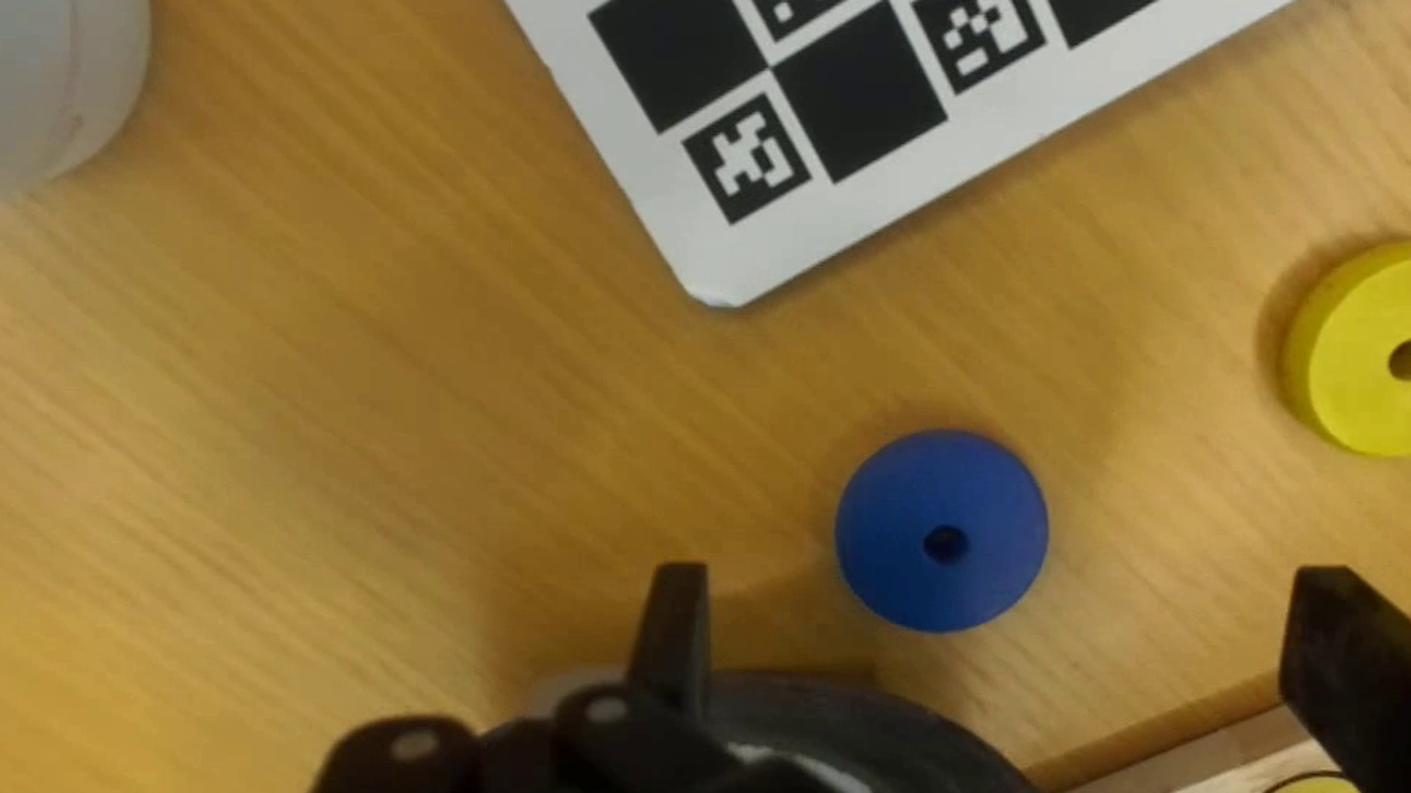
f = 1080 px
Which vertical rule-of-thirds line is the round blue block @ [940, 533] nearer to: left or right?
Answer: right
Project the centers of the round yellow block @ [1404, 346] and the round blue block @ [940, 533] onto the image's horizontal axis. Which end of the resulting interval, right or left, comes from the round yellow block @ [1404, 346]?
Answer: right
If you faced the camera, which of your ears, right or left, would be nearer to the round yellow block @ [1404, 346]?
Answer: left
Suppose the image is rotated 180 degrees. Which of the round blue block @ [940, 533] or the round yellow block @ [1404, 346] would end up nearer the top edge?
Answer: the round blue block
